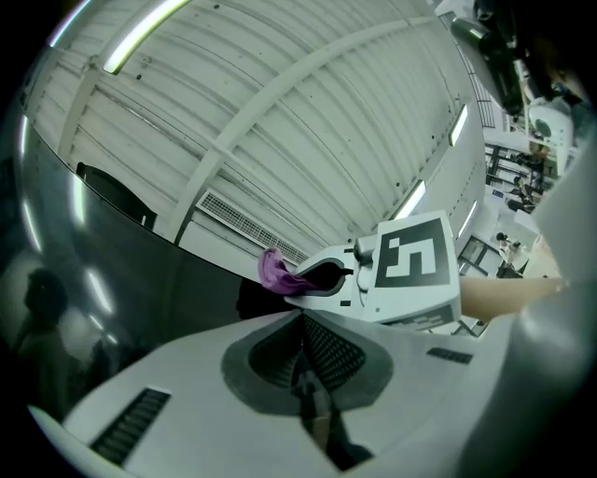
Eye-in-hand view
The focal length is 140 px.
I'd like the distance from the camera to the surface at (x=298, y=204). Somewhere near 1416 mm.
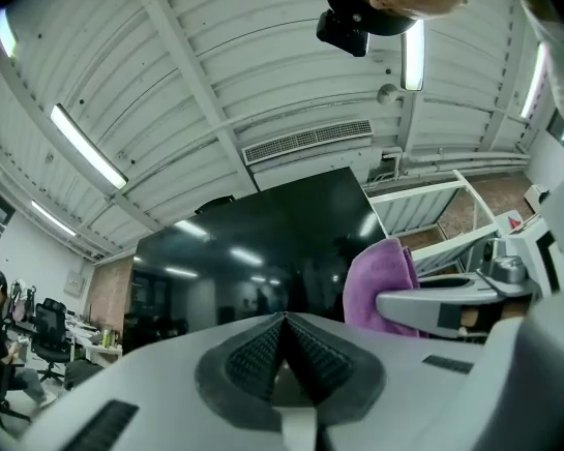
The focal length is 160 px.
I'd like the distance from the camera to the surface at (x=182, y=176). Somewhere near 1799 mm.
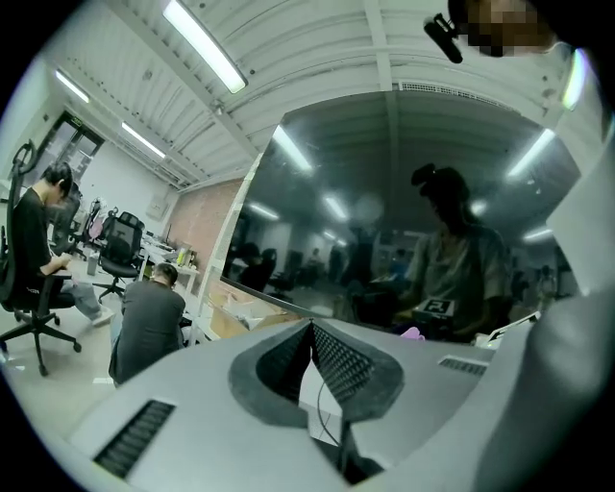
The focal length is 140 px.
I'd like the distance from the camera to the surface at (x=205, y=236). Somewhere near 2219 mm.
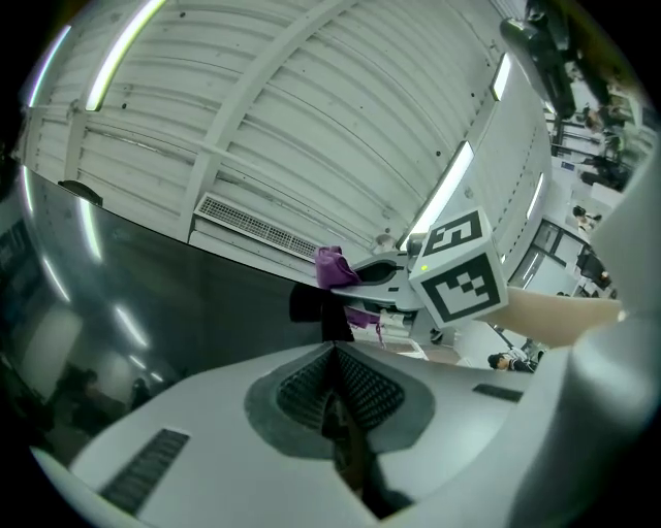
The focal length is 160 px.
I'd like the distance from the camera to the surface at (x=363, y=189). Somewhere near 1326 mm.
